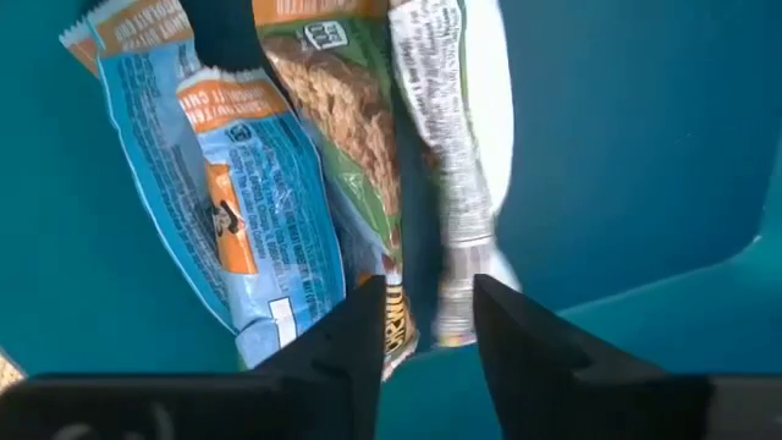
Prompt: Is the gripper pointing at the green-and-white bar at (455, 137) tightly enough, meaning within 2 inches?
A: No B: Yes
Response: B

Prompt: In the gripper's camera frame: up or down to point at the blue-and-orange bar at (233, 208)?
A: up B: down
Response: A

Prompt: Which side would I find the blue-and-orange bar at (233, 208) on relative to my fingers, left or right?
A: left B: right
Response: A

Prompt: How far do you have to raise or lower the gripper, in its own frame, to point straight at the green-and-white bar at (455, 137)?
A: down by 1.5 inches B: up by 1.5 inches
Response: B

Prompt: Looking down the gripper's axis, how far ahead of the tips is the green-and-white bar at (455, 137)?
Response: 0.7 inches.

